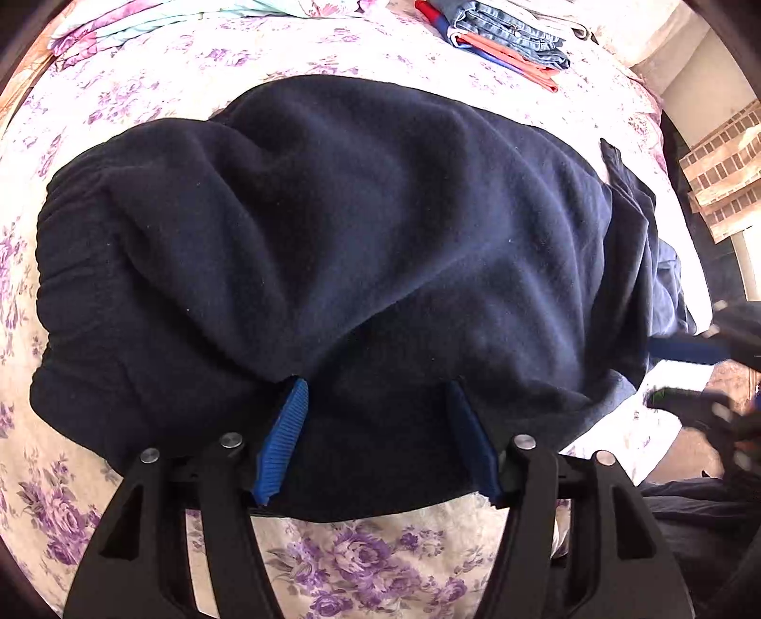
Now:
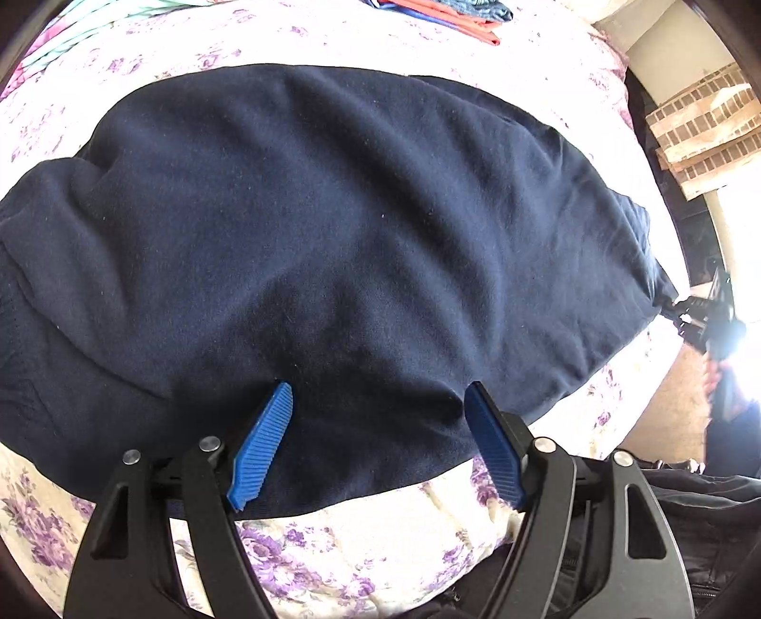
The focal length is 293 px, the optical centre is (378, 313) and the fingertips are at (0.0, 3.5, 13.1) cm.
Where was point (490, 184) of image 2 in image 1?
[580, 229]
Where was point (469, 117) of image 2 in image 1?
[572, 171]
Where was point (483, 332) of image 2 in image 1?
[574, 346]
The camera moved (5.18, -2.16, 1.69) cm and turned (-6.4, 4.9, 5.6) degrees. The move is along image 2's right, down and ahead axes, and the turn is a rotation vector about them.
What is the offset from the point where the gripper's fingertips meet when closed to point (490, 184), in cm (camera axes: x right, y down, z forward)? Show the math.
Same point in image 1: (580, 229)
Lens distortion: too large to triangulate
Estimated depth: about 14.2 cm
Right of the camera: about 6.2 cm
Down from the camera: about -7.1 cm
Offset = (right, down, depth) - fingertips = (6.2, -7.1, 14.2) - (0.0, 3.5, 13.1) = (6.2, -10.6, 1.1) cm
Between the fingers? no
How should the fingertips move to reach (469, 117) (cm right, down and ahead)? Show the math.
Same point in image 1: (572, 171)
Lens distortion: too large to triangulate
Estimated depth: about 13.7 cm
Right of the camera: about 5.3 cm
Down from the camera: about -11.4 cm
Offset = (right, down, depth) - fingertips = (5.3, -11.4, 13.7) - (0.0, 3.5, 13.1) = (5.3, -14.9, 0.6) cm
Between the fingers? no
